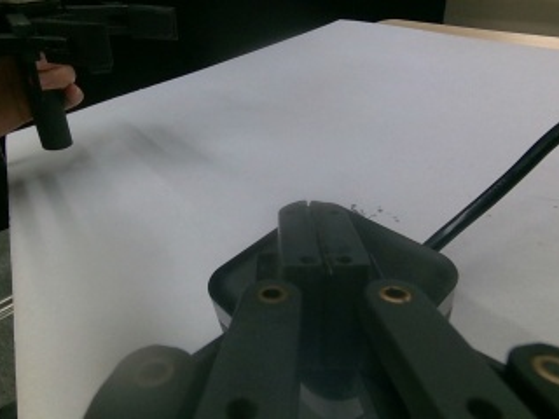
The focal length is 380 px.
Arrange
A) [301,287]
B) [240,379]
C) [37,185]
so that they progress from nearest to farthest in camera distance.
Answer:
[240,379] → [301,287] → [37,185]

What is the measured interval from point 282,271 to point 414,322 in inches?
1.19

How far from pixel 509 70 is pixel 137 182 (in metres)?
0.35

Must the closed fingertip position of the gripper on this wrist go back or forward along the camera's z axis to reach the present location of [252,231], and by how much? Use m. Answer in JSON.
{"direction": "forward", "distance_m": 0.116}

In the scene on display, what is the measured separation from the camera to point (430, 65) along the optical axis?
0.40 metres

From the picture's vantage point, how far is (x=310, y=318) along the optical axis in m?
0.08

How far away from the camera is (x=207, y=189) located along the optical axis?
0.27 metres

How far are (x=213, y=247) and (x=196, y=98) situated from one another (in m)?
0.26

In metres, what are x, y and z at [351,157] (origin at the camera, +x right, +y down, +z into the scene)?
(0.053, -0.037, 0.277)

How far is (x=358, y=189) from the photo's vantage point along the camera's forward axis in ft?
0.81

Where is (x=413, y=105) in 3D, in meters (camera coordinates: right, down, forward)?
(0.115, -0.090, 0.328)

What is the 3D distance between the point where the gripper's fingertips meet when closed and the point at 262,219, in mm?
125

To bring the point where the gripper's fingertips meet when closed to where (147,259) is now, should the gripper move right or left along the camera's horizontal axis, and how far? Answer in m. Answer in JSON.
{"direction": "left", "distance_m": 0.086}

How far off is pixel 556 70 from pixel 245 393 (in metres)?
0.41

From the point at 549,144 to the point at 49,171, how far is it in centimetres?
36.5

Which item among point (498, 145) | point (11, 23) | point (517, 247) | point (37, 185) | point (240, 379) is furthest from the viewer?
point (37, 185)

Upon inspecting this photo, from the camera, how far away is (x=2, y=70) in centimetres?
27.7

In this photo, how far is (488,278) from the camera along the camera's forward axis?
0.578ft

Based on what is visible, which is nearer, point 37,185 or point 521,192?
point 521,192

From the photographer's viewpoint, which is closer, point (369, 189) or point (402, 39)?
point (369, 189)

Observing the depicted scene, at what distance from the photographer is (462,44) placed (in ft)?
1.42

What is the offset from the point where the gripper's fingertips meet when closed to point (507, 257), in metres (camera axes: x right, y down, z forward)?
(0.103, 0.015, 0.072)

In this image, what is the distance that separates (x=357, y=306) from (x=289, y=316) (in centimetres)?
1.5

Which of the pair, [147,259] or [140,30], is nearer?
[147,259]

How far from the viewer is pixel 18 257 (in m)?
0.24

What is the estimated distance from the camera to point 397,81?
1.236ft

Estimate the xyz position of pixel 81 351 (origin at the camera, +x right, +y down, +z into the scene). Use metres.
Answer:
(-0.095, 0.068, 0.179)
